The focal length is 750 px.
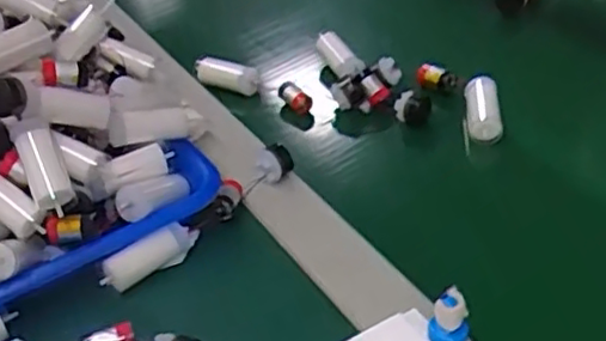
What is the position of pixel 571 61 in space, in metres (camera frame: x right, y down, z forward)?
(0.276, -0.112, 0.799)

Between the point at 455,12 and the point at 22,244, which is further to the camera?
the point at 455,12

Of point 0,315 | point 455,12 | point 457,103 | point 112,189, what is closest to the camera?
point 0,315

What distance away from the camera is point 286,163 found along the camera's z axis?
485 millimetres

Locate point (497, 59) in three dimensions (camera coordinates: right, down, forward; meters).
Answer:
(0.202, -0.116, 0.803)

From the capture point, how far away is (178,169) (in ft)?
1.49

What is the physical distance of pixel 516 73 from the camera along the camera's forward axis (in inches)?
31.85

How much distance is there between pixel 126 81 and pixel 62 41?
6.7 centimetres

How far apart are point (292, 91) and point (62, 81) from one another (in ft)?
0.59

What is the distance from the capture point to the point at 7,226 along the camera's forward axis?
401mm

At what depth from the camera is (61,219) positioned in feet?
1.31

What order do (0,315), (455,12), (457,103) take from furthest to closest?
(455,12), (457,103), (0,315)

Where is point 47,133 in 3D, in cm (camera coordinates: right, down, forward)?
(-13.9, -2.0, 40.0)

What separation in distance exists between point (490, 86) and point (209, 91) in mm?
206

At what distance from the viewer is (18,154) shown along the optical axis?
0.40 m

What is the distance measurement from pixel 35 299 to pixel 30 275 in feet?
0.06

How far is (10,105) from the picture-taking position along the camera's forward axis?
0.39 m

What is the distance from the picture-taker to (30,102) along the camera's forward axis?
394 millimetres

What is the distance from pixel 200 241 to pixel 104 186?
6.4cm

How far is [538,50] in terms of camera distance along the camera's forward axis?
79.9 centimetres

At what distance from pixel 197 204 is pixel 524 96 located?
1.634 feet

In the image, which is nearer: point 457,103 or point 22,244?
point 22,244

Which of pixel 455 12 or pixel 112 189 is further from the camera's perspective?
pixel 455 12
